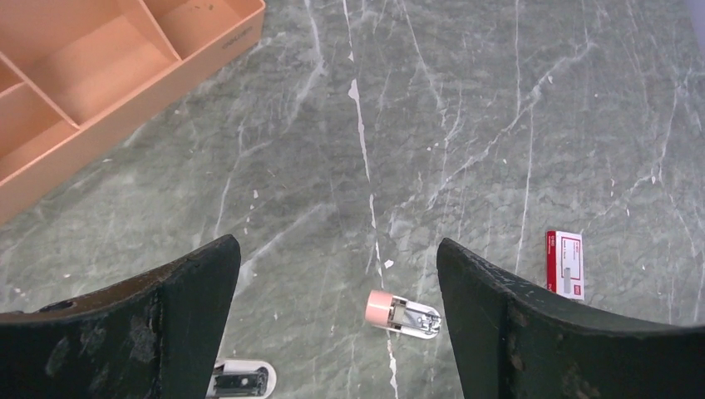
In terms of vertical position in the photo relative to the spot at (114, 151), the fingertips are further down.
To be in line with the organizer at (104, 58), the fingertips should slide 169 millimeters left.
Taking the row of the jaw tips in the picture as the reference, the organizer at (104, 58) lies above it.
